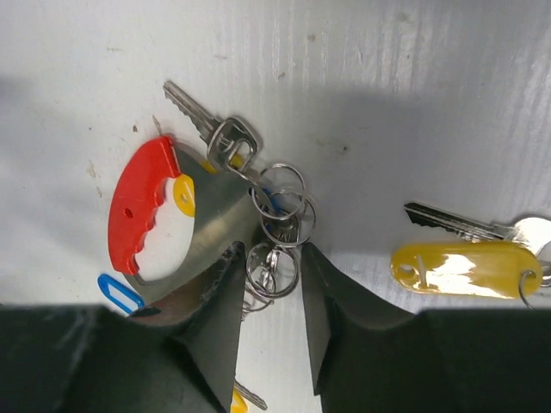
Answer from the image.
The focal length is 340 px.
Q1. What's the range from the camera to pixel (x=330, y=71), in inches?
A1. 4.5in.

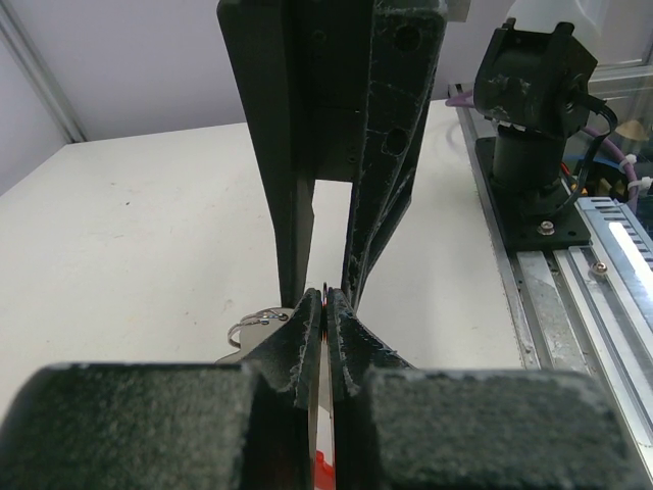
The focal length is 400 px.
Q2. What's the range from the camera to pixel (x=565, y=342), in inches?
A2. 11.0in.

